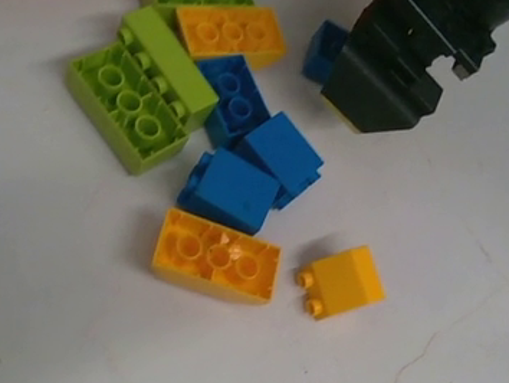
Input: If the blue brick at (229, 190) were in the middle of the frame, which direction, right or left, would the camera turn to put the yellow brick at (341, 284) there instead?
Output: right
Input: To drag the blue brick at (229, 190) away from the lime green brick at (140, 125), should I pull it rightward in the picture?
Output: yes
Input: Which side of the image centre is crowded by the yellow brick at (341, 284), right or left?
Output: right
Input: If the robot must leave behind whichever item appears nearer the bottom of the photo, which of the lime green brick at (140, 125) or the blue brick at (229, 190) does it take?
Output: the lime green brick
